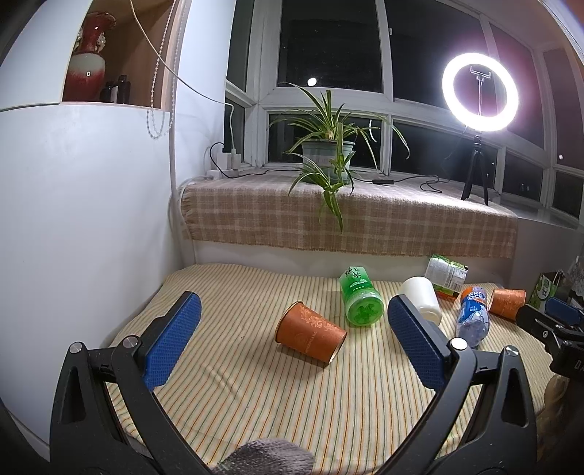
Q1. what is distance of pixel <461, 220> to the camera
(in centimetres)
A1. 43.6 cm

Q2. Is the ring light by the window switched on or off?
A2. Switched on

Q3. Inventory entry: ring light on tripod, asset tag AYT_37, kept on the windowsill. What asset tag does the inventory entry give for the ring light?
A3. The asset tag is AYT_37.

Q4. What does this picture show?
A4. A robot gripper's open jaws reach over a striped cloth scattered with containers and brown objects, in front of a windowsill with a potted plant and a lit ring light.

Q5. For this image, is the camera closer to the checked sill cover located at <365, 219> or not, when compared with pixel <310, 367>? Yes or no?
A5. no

